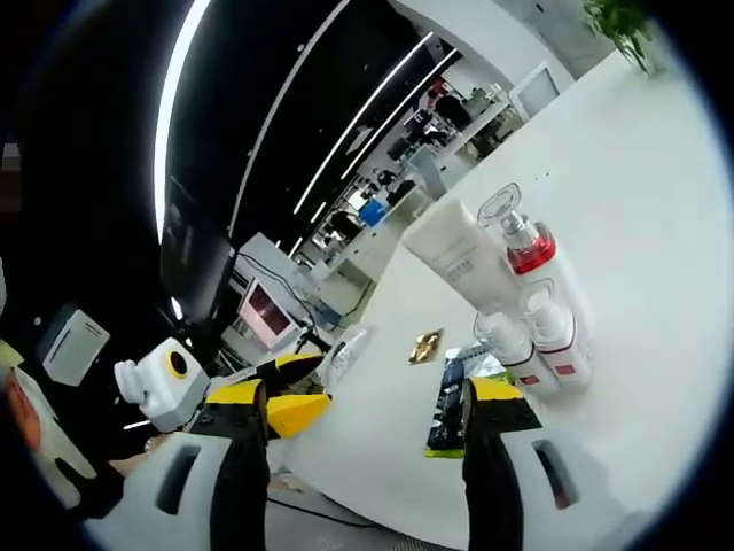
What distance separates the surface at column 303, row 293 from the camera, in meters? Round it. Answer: 4.09 m
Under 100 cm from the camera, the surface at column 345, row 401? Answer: yep
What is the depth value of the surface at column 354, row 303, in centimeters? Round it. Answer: 401 cm
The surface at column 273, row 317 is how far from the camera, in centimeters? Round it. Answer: 80 cm
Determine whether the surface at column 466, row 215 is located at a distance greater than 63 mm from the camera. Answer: yep
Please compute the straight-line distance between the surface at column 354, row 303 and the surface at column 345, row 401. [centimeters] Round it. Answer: 353 cm
